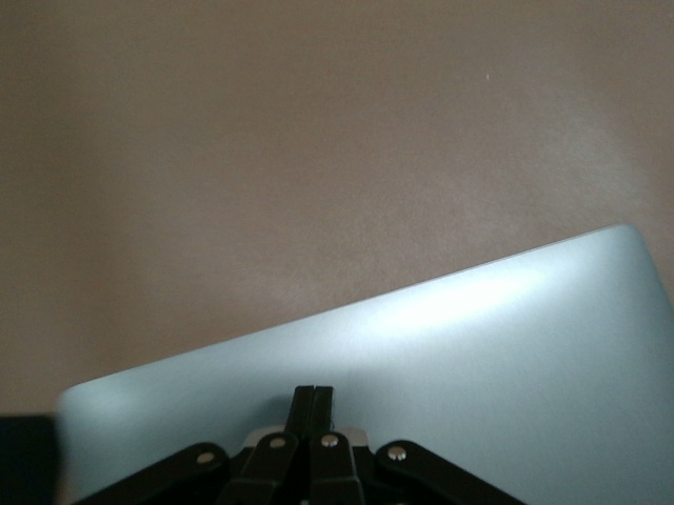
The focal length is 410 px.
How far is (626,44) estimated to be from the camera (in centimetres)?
24.2

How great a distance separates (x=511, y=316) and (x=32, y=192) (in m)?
0.254

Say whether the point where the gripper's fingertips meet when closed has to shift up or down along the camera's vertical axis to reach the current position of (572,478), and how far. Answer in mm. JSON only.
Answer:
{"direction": "down", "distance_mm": 42}

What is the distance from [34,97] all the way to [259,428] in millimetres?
213

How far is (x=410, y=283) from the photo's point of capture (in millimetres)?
210

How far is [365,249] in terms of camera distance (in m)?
0.212

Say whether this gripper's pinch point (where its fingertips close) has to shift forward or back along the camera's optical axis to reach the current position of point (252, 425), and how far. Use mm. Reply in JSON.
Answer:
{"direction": "forward", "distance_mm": 23}

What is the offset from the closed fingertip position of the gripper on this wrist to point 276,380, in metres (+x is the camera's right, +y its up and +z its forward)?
(-0.020, 0.004, 0.028)

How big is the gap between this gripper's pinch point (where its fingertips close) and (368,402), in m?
0.037

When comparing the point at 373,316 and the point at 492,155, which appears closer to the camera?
the point at 373,316

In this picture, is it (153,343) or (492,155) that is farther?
(492,155)

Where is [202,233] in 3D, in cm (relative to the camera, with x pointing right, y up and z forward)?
(-7.1, 1.2, 21.0)

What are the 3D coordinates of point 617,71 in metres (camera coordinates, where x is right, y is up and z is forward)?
(0.164, 0.110, 0.239)

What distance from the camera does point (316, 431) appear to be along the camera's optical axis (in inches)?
4.98

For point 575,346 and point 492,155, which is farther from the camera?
point 492,155

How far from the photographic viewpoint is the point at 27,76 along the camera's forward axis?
0.222 metres

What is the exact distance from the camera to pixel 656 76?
9.41 inches

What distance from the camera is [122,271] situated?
0.204 meters

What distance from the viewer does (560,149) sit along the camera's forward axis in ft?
0.747

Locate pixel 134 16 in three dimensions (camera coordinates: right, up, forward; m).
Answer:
(-0.118, 0.138, 0.232)

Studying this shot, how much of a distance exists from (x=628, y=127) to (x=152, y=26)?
279 mm

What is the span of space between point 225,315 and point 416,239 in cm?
10.5

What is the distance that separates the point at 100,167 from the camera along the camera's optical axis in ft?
0.702

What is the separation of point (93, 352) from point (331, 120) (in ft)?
0.557

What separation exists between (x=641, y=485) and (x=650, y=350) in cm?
6.3
